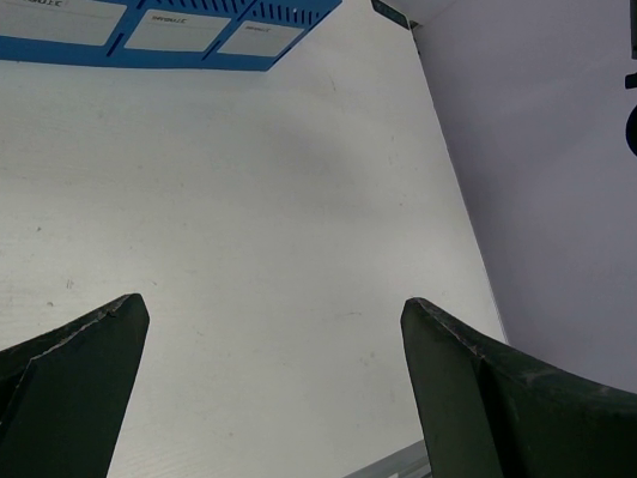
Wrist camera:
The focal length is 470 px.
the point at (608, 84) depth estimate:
74 cm
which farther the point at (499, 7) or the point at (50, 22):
The point at (499, 7)
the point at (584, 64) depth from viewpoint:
76 cm
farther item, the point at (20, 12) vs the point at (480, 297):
The point at (480, 297)
